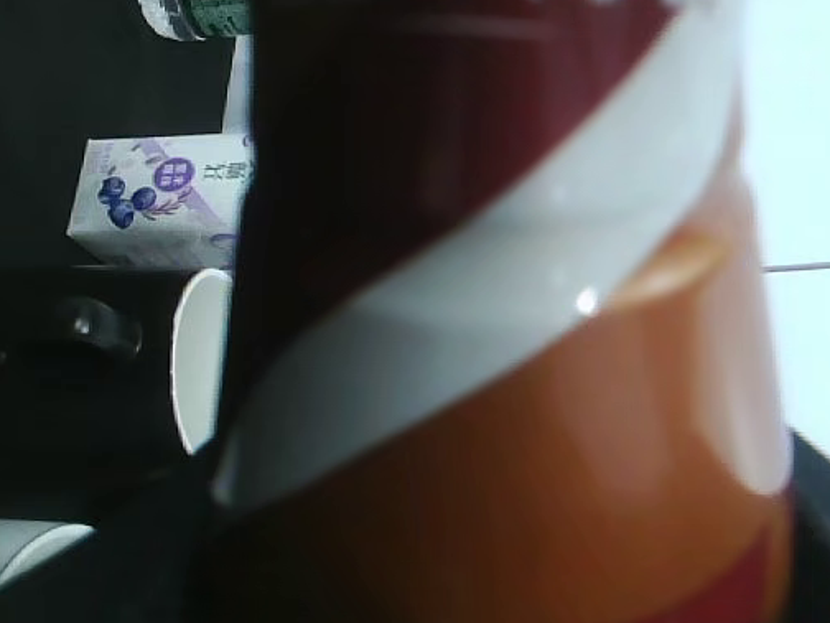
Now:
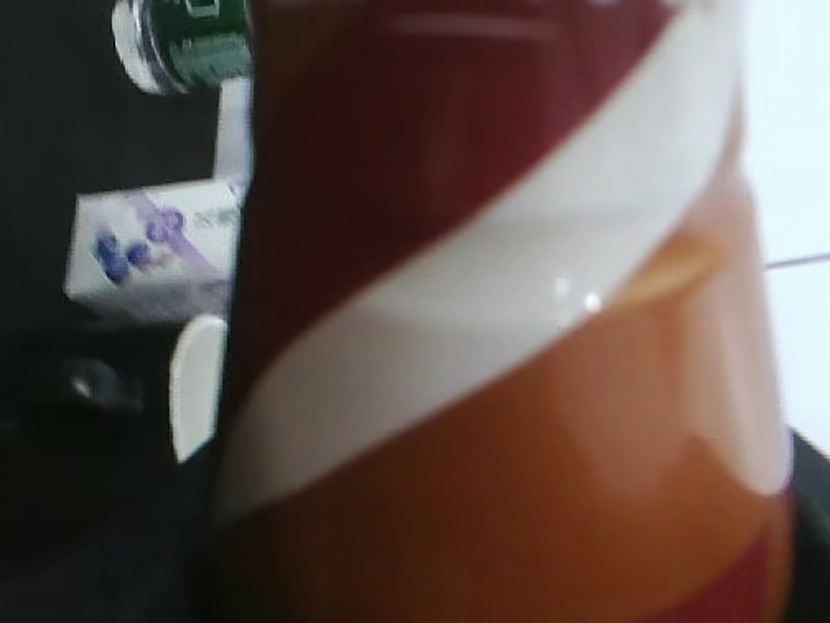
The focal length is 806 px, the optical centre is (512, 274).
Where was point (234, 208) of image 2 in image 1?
[244, 167]
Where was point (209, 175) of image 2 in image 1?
[221, 130]
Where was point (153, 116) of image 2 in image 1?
[168, 59]
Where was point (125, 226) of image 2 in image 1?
[133, 171]
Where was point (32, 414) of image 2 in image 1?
[28, 349]
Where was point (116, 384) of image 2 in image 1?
[115, 326]
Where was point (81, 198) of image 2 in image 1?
[91, 142]
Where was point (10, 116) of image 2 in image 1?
[26, 49]
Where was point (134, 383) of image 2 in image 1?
[133, 327]
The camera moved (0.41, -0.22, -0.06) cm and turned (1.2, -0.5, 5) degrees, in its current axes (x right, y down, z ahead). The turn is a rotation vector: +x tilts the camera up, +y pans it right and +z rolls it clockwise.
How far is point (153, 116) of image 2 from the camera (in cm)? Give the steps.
In image 1: (168, 59)
Lens distortion: small
With the camera's turn undone = (168, 59) rotated by (-1.2, 0.5, -5) degrees = (161, 108)
Disparity in x = 161 − 153 = 8 px, too small to triangulate
Estimated depth ≈ 42.3 cm
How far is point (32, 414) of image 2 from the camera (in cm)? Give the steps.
In image 1: (28, 349)
Lens distortion: small
With the camera's turn undone = (28, 349) rotated by (-1.2, 0.5, -5) degrees = (45, 407)
Disparity in x = 45 − 32 = 13 px
Pixels from centre = 45 − 512 = -467 px
Depth = (focal length × move right − pixels from centre × move ahead) ÷ disparity = (806 × 0.41 − (-467) × (-0.06)) ÷ 13 = (330.46 − 28.02) ÷ 13 = 302.44 ÷ 13 = 23.3 cm
